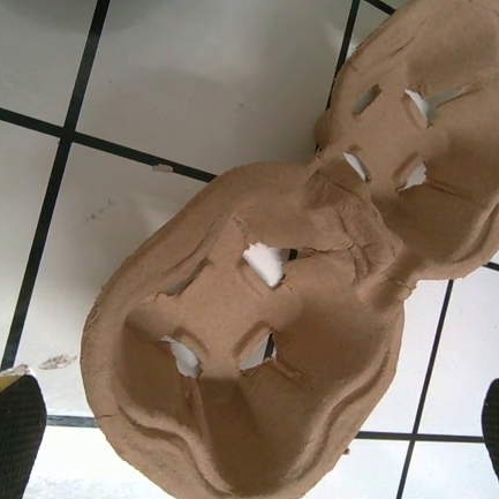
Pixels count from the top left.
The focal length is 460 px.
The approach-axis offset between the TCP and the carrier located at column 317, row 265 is 0.087 m.
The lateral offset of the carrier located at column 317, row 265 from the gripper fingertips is 0.022 m right.
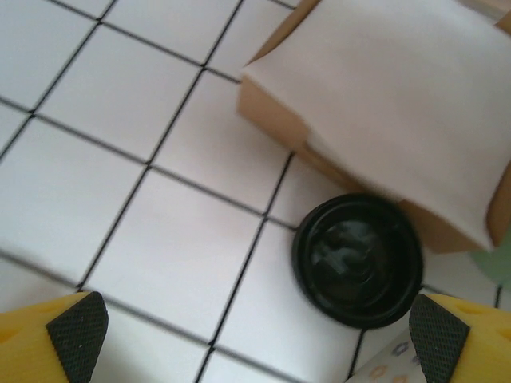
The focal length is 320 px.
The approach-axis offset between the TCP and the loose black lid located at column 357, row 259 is 0.114 m.
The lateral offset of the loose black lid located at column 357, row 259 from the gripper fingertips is 0.073 m right.
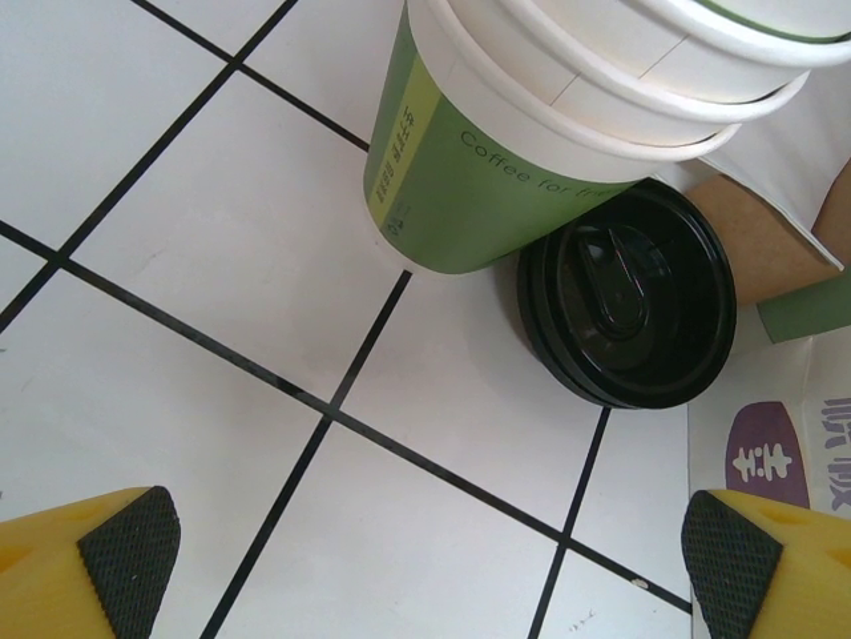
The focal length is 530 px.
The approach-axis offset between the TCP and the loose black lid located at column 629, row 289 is 0.128 m.
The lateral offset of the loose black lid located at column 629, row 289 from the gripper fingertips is 0.082 m right.
